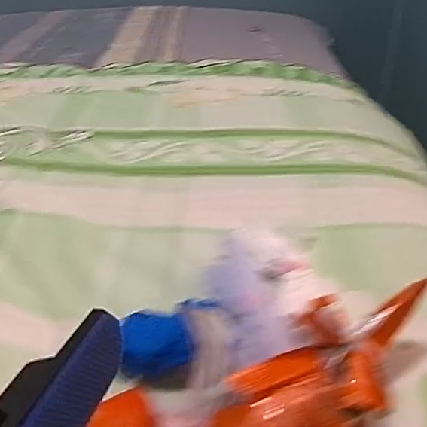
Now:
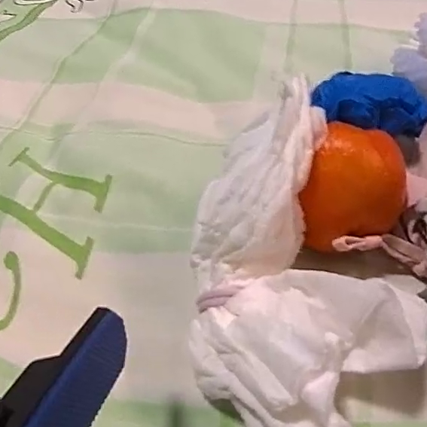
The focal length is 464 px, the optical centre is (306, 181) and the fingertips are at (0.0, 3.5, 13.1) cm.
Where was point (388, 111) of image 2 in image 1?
[161, 357]
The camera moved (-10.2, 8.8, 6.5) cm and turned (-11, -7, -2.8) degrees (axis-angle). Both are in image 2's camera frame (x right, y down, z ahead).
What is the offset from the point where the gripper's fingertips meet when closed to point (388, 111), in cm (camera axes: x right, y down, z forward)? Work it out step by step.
Match in image 1: (161, 357)
Lens distortion: too large to triangulate
Depth by eye ≈ 22.7 cm
Right of the camera = (x − centre x) × depth ÷ focal length = (388 − 306) × 22.7 ÷ 464 = 4.0 cm
Down from the camera = (y − centre y) × depth ÷ focal length = (111 − 181) × 22.7 ÷ 464 = -3.4 cm
From the fingertips = (right, down, depth) − fingertips = (4.0, -3.4, 22.7) − (0.0, 3.5, 13.1) = (4.0, -6.9, 9.6) cm
Between the fingers? no
